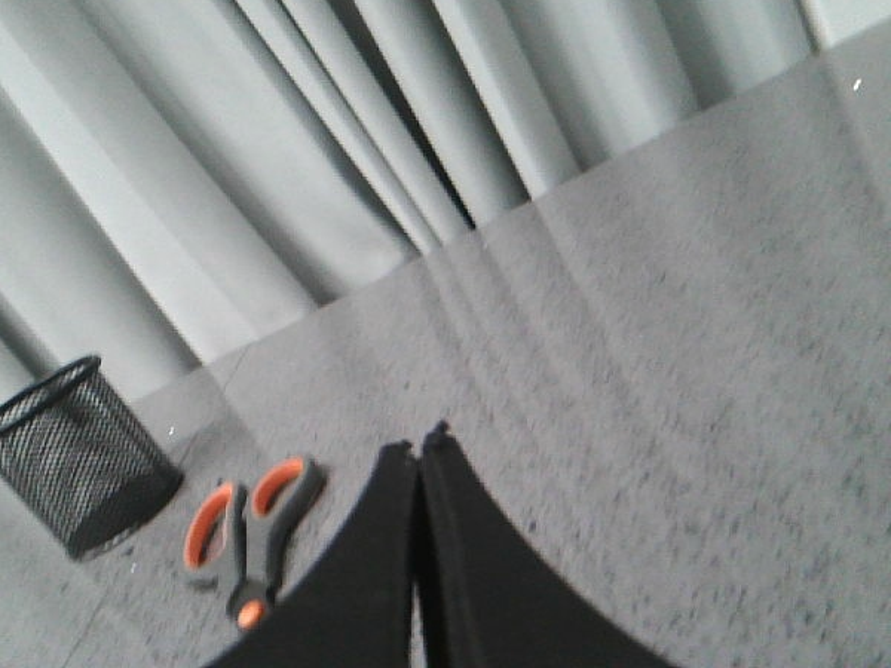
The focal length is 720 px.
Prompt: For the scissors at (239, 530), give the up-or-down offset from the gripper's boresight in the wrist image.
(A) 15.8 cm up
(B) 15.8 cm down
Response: B

